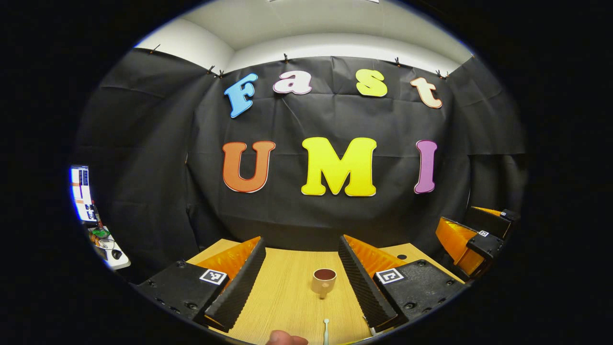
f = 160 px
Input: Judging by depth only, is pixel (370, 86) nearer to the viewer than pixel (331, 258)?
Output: no
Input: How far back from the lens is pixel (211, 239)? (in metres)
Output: 0.674
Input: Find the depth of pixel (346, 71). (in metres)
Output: 0.688
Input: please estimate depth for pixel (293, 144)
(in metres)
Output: 0.670
